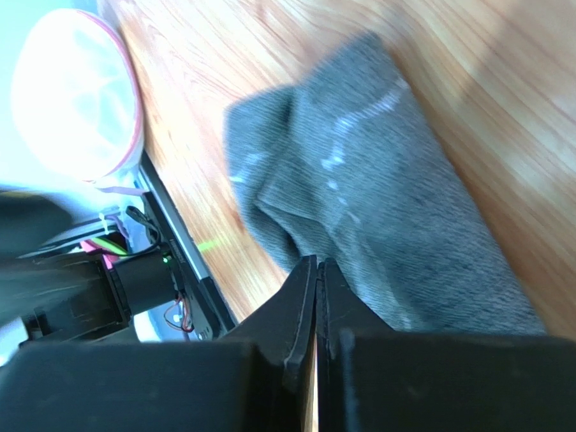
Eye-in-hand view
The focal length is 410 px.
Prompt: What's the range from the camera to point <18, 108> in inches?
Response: 17.0

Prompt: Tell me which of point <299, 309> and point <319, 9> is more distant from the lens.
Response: point <319, 9>

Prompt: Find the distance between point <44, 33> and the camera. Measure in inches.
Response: 16.1

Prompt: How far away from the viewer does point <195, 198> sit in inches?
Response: 14.3

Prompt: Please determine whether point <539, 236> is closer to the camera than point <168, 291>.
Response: yep

